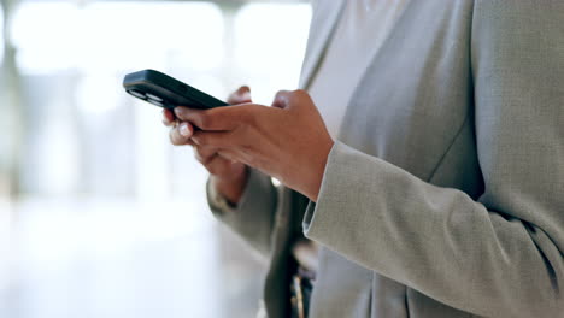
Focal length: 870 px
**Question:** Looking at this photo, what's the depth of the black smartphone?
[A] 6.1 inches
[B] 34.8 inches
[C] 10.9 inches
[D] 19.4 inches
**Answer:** B

